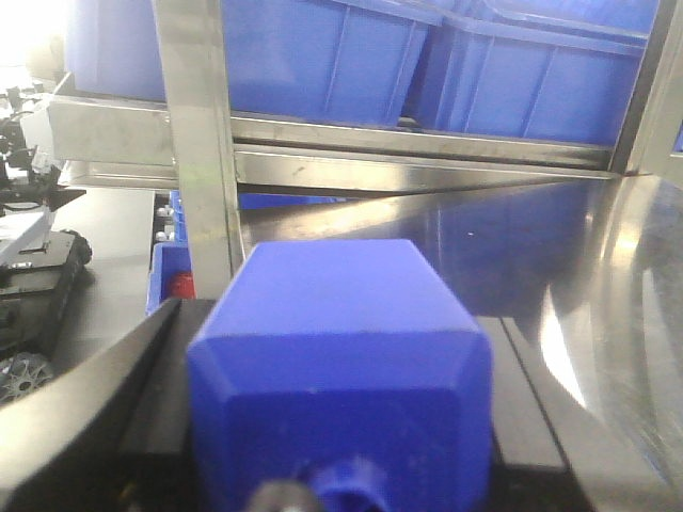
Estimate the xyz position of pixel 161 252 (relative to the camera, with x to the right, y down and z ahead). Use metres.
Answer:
(-0.348, 0.039, 1.091)

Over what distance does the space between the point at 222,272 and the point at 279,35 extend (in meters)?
0.31

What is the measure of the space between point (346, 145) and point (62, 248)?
148.9cm

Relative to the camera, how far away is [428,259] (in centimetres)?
55.1

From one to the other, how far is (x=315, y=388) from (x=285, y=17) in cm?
66.4

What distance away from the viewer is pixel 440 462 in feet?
0.23

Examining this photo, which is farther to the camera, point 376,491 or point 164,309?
point 164,309

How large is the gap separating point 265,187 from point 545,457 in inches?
23.45

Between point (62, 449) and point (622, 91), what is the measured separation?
0.88 m

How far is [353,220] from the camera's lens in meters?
0.63

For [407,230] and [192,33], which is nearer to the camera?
[192,33]

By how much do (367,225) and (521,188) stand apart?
0.829 ft

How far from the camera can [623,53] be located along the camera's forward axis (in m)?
0.74

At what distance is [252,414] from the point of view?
0.07 meters

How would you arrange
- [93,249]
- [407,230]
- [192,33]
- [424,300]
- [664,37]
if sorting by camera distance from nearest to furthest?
[424,300] < [192,33] < [407,230] < [664,37] < [93,249]

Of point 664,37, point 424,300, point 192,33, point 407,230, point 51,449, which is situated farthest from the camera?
point 664,37

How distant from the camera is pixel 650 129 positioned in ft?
2.44

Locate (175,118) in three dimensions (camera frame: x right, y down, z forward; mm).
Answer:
(-165, -122, 564)

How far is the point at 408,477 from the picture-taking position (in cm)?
6.9

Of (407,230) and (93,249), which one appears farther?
(93,249)

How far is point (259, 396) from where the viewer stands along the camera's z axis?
0.214ft

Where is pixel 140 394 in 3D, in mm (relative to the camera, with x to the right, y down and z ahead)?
(-30, 25, 84)

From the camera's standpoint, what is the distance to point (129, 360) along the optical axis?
86 millimetres
